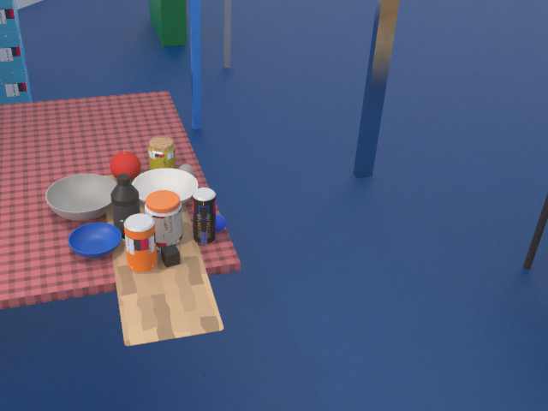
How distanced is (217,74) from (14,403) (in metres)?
2.47

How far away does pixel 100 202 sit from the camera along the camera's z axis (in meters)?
1.73

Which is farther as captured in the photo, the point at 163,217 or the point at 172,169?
the point at 172,169

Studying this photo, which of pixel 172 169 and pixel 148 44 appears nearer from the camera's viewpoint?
pixel 172 169

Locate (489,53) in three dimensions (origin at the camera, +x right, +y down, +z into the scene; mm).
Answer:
(1430, -1009, 4484)

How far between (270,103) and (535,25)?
97.84 inches

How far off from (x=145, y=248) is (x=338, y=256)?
4.120 feet

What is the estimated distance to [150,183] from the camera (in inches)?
70.67

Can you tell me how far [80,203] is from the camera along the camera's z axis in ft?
5.65

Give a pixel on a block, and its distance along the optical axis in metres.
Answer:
(170, 255), 1.524 metres

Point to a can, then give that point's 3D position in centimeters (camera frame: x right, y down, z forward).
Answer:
(140, 242), at (-28.9, 8.1, 146.5)

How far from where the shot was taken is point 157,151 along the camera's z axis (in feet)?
5.89

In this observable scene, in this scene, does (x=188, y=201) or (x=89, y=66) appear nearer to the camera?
(x=188, y=201)

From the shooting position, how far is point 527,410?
2041 millimetres

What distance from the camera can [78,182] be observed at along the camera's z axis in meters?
1.74

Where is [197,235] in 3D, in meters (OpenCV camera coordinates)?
(-0.181, 0.072, 1.599)

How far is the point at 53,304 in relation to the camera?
7.596ft

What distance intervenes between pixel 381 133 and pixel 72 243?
7.270 ft

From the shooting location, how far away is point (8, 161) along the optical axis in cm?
188.3
